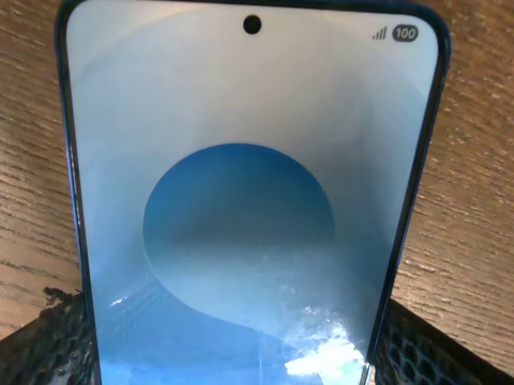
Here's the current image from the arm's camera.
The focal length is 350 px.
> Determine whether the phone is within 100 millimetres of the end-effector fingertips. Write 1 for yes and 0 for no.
1
